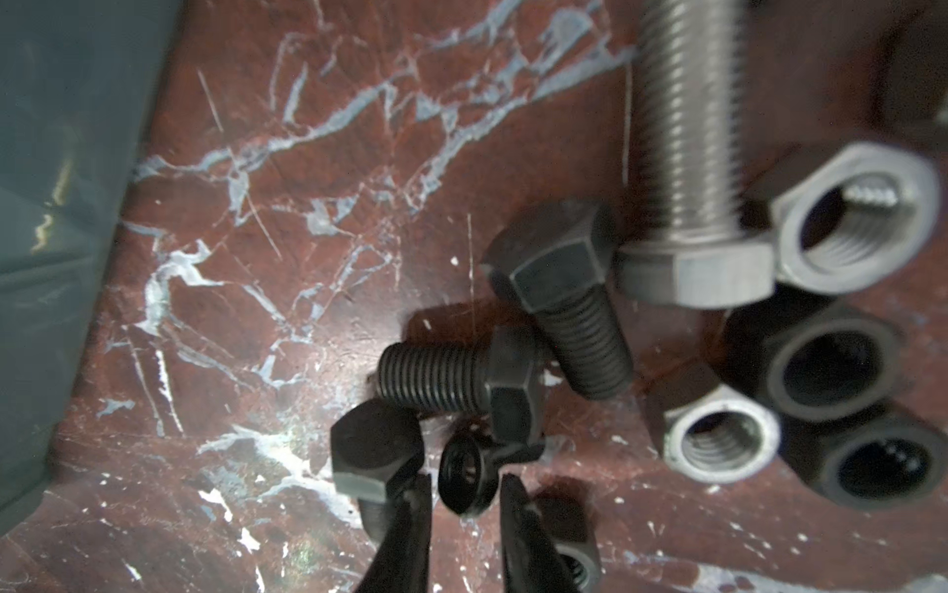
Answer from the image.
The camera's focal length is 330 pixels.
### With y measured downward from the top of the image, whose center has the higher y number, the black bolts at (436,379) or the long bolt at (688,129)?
the black bolts

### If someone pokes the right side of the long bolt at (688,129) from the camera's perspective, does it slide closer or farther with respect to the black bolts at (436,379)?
closer

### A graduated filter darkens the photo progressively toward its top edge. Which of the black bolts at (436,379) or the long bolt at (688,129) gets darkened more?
the long bolt

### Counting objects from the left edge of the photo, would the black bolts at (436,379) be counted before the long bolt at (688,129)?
yes

